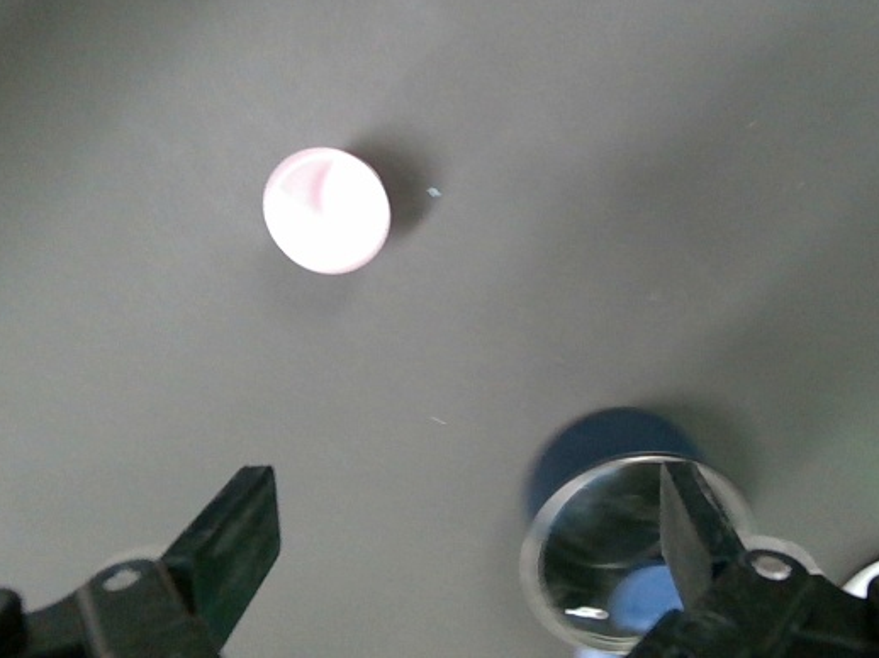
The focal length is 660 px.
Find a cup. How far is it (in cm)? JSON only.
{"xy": [324, 211], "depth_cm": 42.9}
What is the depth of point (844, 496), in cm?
59.3
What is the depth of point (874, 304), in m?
0.552
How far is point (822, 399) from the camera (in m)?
0.568
